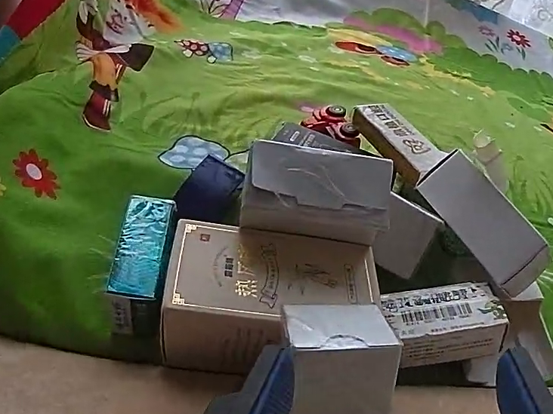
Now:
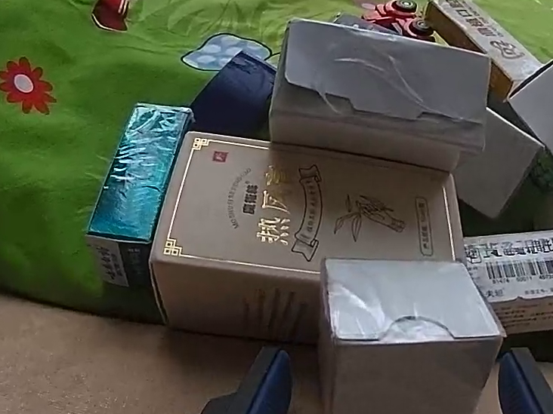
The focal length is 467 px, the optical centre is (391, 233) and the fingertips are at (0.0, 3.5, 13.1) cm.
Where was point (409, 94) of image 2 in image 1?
[335, 192]
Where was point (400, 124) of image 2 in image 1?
[330, 213]
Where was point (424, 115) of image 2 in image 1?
[346, 205]
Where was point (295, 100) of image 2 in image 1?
[258, 198]
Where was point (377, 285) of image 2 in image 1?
[319, 320]
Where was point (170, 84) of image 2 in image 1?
[152, 179]
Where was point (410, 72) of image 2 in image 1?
[336, 176]
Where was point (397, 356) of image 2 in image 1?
[337, 361]
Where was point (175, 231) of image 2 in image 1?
[179, 288]
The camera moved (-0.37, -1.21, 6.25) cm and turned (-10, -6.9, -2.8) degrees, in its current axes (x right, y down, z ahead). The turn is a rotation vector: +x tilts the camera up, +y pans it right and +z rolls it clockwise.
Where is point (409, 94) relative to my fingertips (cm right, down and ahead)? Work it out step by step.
Same point in image 1: (335, 192)
Lens distortion: small
Corrected for the turn = (335, 192) rotated by (10, 6.9, 2.8) degrees = (395, 107)
Parallax in x = 395 - 409 = -14 px
Pixels from centre = 395 - 391 = 4 px
Depth = (focal length · move right - pixels from centre · move ahead) / parallax = (467 · (-0.37) - 4 · 6.25) / (-14) = (-172.79 - 25) / (-14) = -197.79 / (-14) = 14.1 cm
Right of the camera = (x - centre x) · depth / focal length = (409 - 391) · 14.1 / 467 = 0.5 cm
Down from the camera = (y - centre y) · depth / focal length = (94 - 233) · 14.1 / 467 = -4.2 cm
Offset = (right, down, depth) - fingertips = (0.5, -4.2, 14.1) - (0.0, 3.5, 13.1) = (0.5, -7.7, 1.0) cm
Between the fingers? no
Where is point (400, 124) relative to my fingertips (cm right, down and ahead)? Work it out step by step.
Same point in image 1: (330, 213)
Lens distortion: too large to triangulate
Depth by eye ≈ 13.3 cm
Right of the camera = (x - centre x) · depth / focal length = (400 - 391) · 13.3 / 467 = 0.3 cm
Down from the camera = (y - centre y) · depth / focal length = (124 - 233) · 13.3 / 467 = -3.1 cm
Offset = (right, down, depth) - fingertips = (0.3, -3.1, 13.3) - (0.0, 3.5, 13.1) = (0.3, -6.6, 0.2) cm
Between the fingers? no
